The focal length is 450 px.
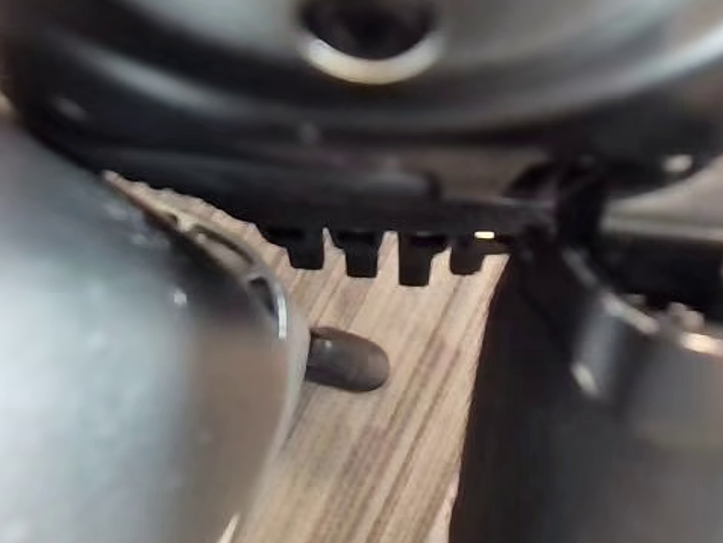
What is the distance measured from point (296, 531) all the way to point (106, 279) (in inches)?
22.22

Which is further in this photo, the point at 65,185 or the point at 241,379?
the point at 241,379

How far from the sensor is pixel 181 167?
63 mm

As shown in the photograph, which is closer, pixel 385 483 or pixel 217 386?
pixel 217 386

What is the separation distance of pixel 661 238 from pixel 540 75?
0.024 m

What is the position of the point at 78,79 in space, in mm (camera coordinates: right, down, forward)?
(-32, -22, 54)

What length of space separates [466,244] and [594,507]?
0.069 m

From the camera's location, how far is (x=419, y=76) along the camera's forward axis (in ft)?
0.154

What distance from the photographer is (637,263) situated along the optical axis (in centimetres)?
5.2

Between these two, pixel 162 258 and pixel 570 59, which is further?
pixel 162 258

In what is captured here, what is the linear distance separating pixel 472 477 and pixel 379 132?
0.049 m

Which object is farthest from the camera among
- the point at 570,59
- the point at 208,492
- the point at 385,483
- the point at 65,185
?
the point at 385,483

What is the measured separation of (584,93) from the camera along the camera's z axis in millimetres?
45

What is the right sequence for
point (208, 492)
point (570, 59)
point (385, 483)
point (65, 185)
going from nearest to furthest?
point (570, 59) → point (65, 185) → point (208, 492) → point (385, 483)

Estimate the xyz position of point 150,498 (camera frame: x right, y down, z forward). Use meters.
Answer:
(-0.033, 0.036, 0.071)

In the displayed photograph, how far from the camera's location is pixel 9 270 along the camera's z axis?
5.1 cm

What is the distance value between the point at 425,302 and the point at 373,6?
522 millimetres

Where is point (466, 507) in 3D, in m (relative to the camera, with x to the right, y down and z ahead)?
(0.016, 0.035, 0.065)

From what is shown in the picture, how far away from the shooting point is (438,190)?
6.0cm

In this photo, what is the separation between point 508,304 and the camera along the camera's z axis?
5.9 centimetres

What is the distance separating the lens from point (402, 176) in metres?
0.058

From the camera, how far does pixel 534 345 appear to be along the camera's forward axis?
0.053m
